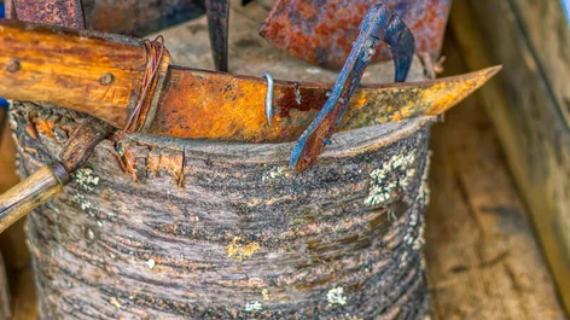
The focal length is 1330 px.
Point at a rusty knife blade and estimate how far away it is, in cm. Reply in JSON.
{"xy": [290, 105], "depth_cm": 63.6}
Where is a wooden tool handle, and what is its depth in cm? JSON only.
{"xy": [4, 62], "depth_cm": 55.1}
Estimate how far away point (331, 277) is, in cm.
70.1
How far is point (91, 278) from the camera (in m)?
0.715
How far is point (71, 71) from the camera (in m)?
0.569
